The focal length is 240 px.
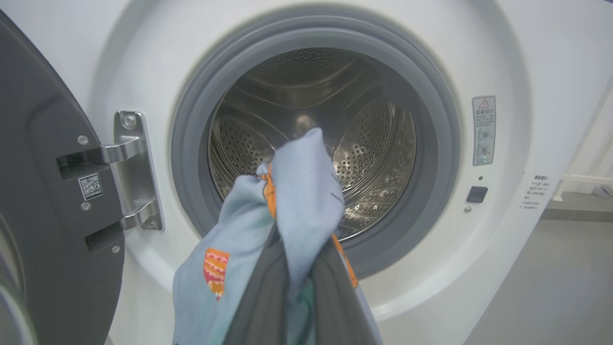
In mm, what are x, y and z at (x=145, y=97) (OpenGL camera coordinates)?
(-148, 65, -210)

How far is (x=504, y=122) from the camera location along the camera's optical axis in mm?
243

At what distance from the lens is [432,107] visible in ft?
0.76

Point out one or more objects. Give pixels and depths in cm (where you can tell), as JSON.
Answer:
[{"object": "drum", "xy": [373, 143]}, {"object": "washing machine door", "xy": [48, 192], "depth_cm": 15.3}]

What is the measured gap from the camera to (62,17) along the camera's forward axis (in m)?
0.16

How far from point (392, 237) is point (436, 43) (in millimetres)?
233

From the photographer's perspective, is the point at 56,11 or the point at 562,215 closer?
the point at 56,11

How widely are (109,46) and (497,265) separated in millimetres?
490

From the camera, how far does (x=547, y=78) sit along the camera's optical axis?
21.3 cm

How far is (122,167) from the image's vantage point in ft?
0.73

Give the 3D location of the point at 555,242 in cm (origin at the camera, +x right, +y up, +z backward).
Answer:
(103.1, -30.9, -92.1)

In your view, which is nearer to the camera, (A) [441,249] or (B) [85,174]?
(B) [85,174]

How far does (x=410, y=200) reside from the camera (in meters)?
0.31

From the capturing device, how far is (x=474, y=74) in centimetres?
22.2

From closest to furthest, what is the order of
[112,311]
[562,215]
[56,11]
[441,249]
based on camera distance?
1. [56,11]
2. [112,311]
3. [441,249]
4. [562,215]

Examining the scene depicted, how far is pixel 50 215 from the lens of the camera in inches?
6.17

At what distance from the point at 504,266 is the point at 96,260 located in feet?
1.54

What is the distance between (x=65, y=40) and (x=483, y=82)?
1.208 ft
